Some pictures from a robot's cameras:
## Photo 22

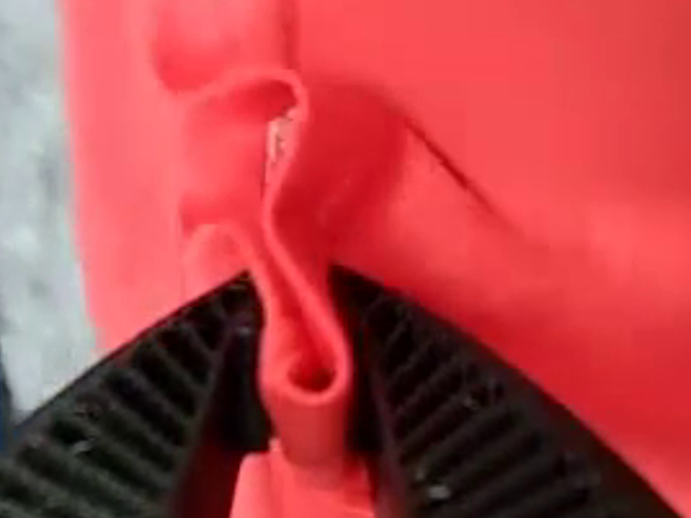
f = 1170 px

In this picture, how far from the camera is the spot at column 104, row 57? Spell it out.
Five inches.
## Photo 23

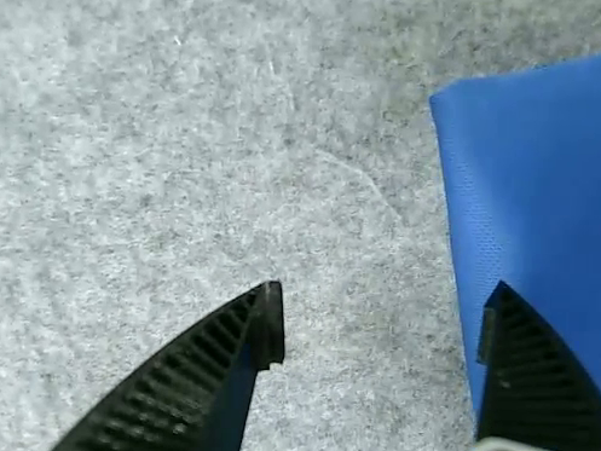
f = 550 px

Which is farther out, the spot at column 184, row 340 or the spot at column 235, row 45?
The spot at column 235, row 45.
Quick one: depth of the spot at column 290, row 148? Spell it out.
Seven inches.
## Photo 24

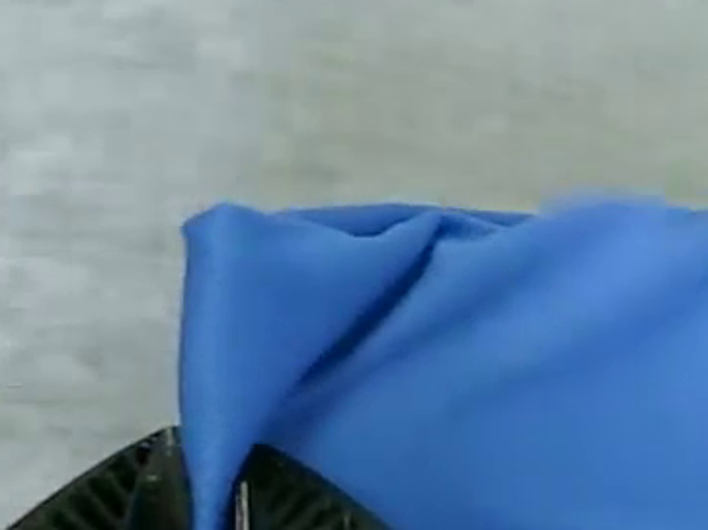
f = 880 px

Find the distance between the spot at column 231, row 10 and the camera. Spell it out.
Twelve inches.
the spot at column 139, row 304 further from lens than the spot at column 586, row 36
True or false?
False.
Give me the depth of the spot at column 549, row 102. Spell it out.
Fourteen inches.
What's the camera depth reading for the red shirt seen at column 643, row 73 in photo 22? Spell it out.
Five inches.
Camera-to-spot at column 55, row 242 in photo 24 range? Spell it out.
Eleven inches.
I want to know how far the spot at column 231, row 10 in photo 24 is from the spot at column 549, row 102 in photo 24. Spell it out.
Five inches.
